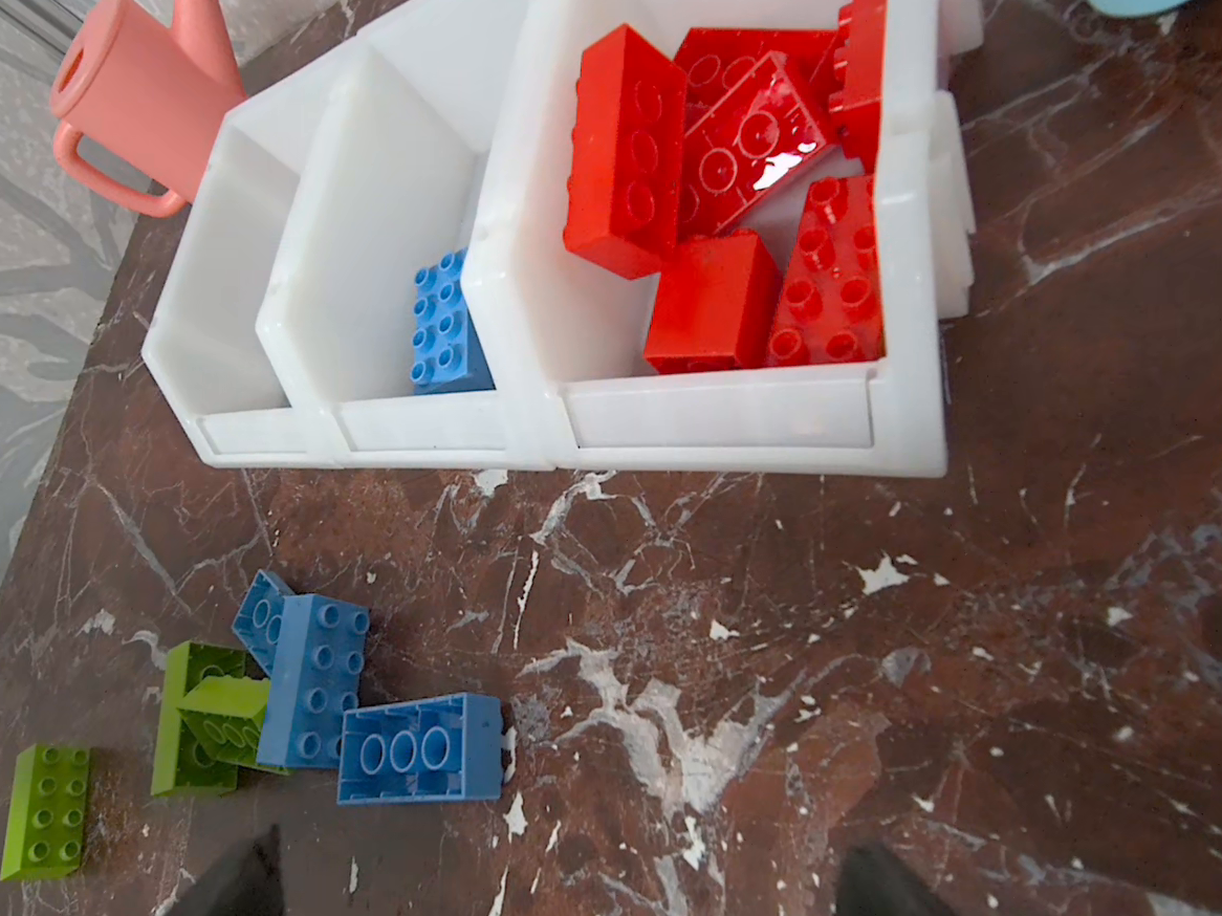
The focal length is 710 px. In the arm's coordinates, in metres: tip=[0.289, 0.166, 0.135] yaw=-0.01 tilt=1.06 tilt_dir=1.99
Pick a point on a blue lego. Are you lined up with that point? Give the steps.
Blue lego: pixel (451, 369)
Where the gripper would land if lowered vertically: (826, 848)
Offset right in the image ≈ -0.117 m
Offset up in the image ≈ 0.169 m
Image right, in the arm's axes = (cos(yaw), sin(yaw)) = (cos(-0.01), sin(-0.01)) = (1.000, -0.010)
Image up, in the arm's axes = (-sin(yaw), cos(yaw)) = (0.010, 1.000)
Move = offset right · image right + offset up · image up = -0.117 · (1.000, -0.010) + 0.169 · (0.010, 1.000) = (-0.115, 0.170) m
New position = tip + move = (0.289, 0.166) + (-0.115, 0.170) = (0.174, 0.336) m
Distance to move = √((-0.115)² + 0.170²) = 0.205 m
Lined up (within 0.02 m)? 0.205 ≥ 0.02, so no
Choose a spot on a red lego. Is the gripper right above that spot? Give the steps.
Red lego: pixel (632, 85)
Where the gripper would land if lowered vertically: (826, 848)
Offset right in the image ≈ -0.001 m
Offset up in the image ≈ 0.197 m
Image right, in the arm's axes = (cos(yaw), sin(yaw)) = (cos(-0.01), sin(-0.01)) = (1.000, -0.010)
Image up, in the arm's axes = (-sin(yaw), cos(yaw)) = (0.010, 1.000)
Move = offset right · image right + offset up · image up = -0.001 · (1.000, -0.010) + 0.197 · (0.010, 1.000) = (0.001, 0.197) m
New position = tip + move = (0.289, 0.166) + (0.001, 0.197) = (0.290, 0.363) m
Distance to move = √(0.001² + 0.197²) = 0.197 m
Lined up (within 0.02 m)? 0.197 ≥ 0.02, so no
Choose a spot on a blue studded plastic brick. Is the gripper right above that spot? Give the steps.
Blue studded plastic brick: pixel (422, 754)
Where the gripper would land if lowered vertically: (826, 848)
Offset right in the image ≈ -0.127 m
Offset up in the image ≈ 0.028 m
Image right, in the arm's axes = (cos(yaw), sin(yaw)) = (cos(-0.01), sin(-0.01)) = (1.000, -0.010)
Image up, in the arm's axes = (-sin(yaw), cos(yaw)) = (0.010, 1.000)
Move = offset right · image right + offset up · image up = -0.127 · (1.000, -0.010) + 0.028 · (0.010, 1.000) = (-0.127, 0.029) m
New position = tip + move = (0.289, 0.166) + (-0.127, 0.029) = (0.162, 0.195) m
Distance to move = √((-0.127)² + 0.029²) = 0.130 m
Lined up (within 0.02 m)? 0.130 ≥ 0.02, so no
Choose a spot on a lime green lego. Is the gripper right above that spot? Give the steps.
Lime green lego: pixel (52, 770)
Where the gripper would land if lowered vertically: (826, 848)
Offset right in the image ≈ -0.427 m
Offset up in the image ≈ 0.037 m
Image right, in the arm's axes = (cos(yaw), sin(yaw)) = (cos(-0.01), sin(-0.01)) = (1.000, -0.010)
Image up, in the arm's axes = (-sin(yaw), cos(yaw)) = (0.010, 1.000)
Move = offset right · image right + offset up · image up = -0.427 · (1.000, -0.010) + 0.037 · (0.010, 1.000) = (-0.427, 0.041) m
New position = tip + move = (0.289, 0.166) + (-0.427, 0.041) = (-0.138, 0.207) m
Distance to move = √((-0.427)² + 0.041²) = 0.429 m
Lined up (within 0.02 m)? 0.429 ≥ 0.02, so no
